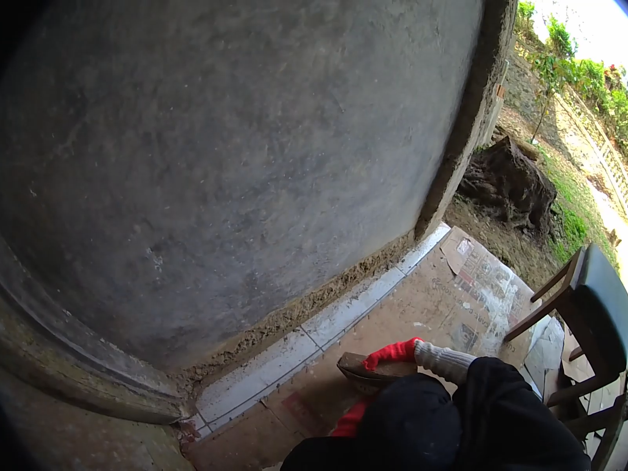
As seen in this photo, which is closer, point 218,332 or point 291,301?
point 218,332

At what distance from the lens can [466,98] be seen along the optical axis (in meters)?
0.50

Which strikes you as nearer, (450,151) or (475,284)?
(450,151)

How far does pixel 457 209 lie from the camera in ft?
3.81

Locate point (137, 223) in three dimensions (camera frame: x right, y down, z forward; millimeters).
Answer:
(-212, -15, 231)

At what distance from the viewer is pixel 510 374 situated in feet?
0.76

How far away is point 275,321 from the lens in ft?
1.97

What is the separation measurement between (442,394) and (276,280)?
389 millimetres

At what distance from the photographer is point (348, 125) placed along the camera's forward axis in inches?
13.92

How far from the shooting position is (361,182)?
47.4 centimetres

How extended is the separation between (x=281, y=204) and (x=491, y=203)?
4.417 feet

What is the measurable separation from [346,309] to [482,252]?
2.238 ft

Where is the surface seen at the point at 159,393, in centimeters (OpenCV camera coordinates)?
(-35.0, 34.2, 36.3)

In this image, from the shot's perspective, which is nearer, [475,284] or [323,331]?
[323,331]

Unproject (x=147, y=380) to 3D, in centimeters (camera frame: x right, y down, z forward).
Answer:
(-35.2, 29.1, 33.9)

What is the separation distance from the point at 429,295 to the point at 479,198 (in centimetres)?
84.3

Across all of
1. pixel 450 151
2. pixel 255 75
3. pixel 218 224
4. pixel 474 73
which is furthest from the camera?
pixel 450 151

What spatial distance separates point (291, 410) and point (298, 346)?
0.614 feet

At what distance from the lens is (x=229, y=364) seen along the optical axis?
1.820 feet

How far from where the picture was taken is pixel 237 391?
51.6 centimetres

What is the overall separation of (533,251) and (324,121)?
152.9 centimetres

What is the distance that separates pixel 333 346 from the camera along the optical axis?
62.1 cm

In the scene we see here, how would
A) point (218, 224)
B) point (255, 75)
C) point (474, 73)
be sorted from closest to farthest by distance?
point (255, 75) → point (218, 224) → point (474, 73)
